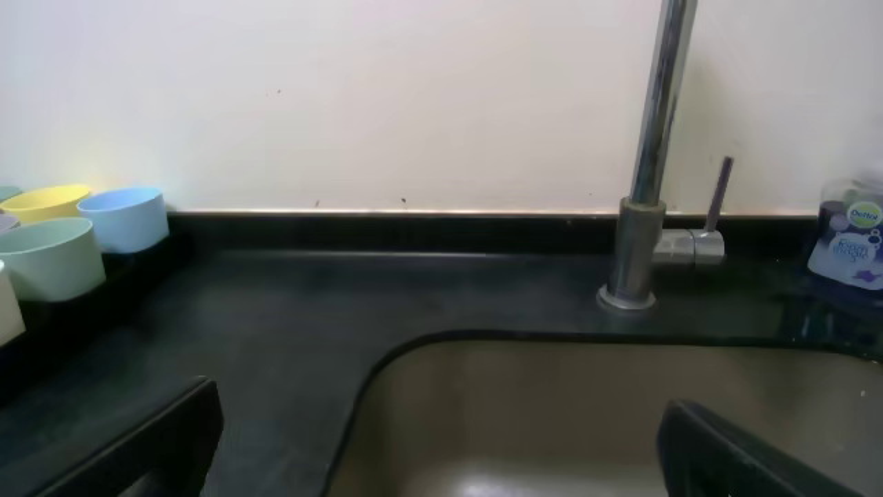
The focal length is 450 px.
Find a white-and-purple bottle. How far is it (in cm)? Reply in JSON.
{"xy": [853, 242], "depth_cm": 39.3}
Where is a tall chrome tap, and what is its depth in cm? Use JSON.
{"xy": [649, 166], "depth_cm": 35.8}
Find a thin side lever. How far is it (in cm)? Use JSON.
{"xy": [720, 193], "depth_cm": 37.8}
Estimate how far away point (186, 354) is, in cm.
37.2
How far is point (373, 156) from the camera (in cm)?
47.6
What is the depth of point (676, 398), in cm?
38.6
